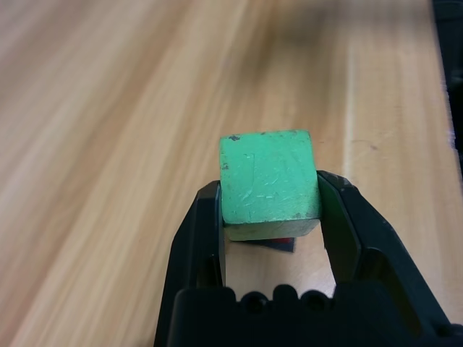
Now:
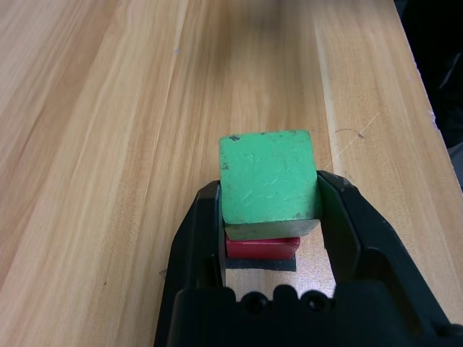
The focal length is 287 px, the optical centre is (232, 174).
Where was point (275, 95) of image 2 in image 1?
[302, 105]
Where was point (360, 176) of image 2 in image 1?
[367, 183]
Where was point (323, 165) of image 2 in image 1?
[334, 169]
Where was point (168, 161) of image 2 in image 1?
[203, 153]
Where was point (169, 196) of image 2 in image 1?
[199, 182]
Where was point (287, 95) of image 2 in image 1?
[312, 107]
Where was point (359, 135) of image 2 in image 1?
[373, 147]
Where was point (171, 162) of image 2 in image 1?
[205, 154]
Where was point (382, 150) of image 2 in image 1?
[393, 162]
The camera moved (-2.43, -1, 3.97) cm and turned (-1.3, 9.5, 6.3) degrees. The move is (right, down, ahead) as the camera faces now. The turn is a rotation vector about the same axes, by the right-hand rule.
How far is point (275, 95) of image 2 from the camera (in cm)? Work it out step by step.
Match in image 1: (302, 105)
Lens distortion: small
Without the rotation = (302, 105) rotated by (1.3, -9.5, -6.3) degrees = (245, 95)
Disparity in x = 245 - 275 = -30 px
Pixels from centre = 245 - 232 = 13 px
Depth = (focal length * move right - pixels from centre * move ahead) / disparity = (287 * (-2.43) - 13 * 3.97) / (-30) = (-697.41 - 51.61) / (-30) = -749.02 / (-30) = 25.0 cm
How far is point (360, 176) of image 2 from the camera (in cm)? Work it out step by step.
Match in image 1: (367, 183)
Lens distortion: small
Without the rotation = (367, 183) rotated by (1.3, -9.5, -6.3) degrees = (313, 165)
Disparity in x = 313 - 360 = -47 px
Pixels from centre = 313 - 232 = 81 px
Depth = (focal length * move right - pixels from centre * move ahead) / disparity = (287 * (-2.43) - 81 * 3.97) / (-47) = (-697.41 - 321.57) / (-47) = -1018.98 / (-47) = 21.7 cm
